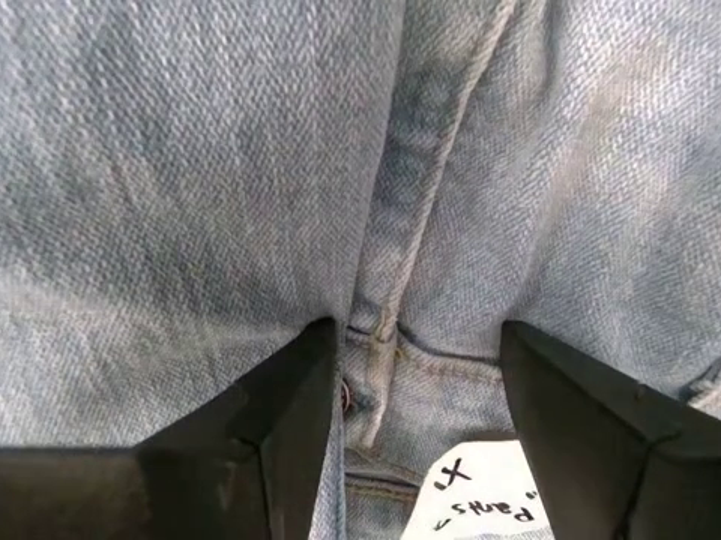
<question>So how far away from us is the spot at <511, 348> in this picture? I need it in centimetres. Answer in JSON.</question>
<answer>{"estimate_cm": 9.7}</answer>
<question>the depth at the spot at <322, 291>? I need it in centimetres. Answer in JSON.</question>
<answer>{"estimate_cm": 10.0}</answer>
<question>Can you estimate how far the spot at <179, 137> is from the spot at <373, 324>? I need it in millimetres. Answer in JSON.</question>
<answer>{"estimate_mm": 52}</answer>
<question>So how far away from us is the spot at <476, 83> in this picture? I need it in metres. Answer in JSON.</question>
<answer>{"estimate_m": 0.080}</answer>
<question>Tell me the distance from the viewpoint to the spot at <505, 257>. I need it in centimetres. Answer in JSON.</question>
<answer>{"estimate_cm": 9.4}</answer>
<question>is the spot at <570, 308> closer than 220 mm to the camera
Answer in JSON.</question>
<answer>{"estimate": true}</answer>
